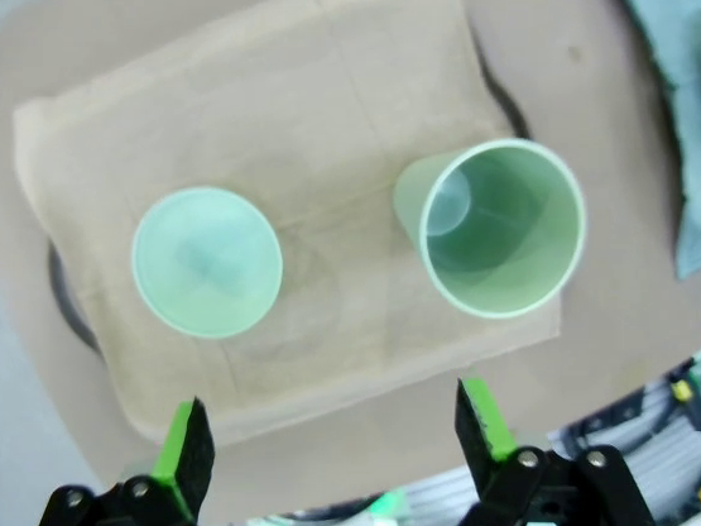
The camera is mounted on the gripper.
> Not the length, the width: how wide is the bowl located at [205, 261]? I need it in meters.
0.120 m
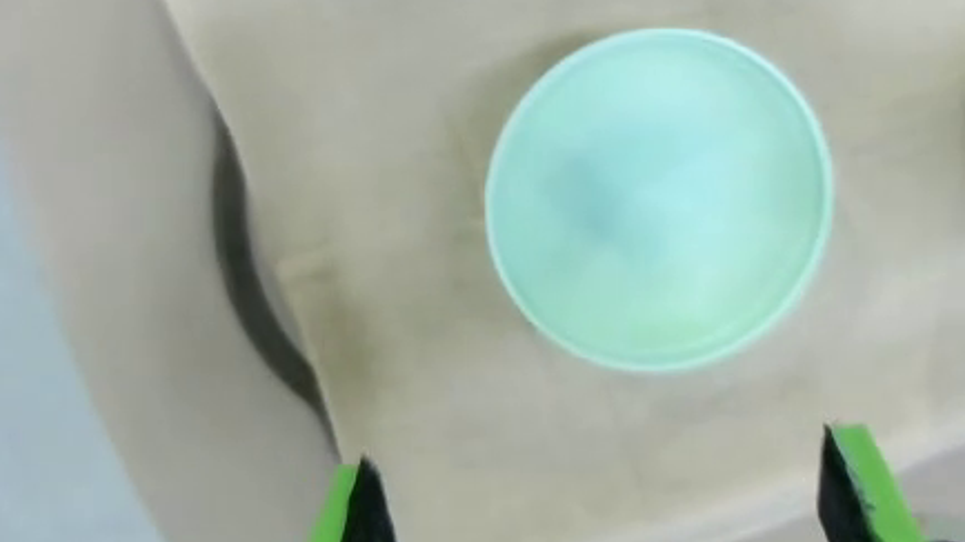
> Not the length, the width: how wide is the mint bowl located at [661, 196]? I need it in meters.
0.118 m
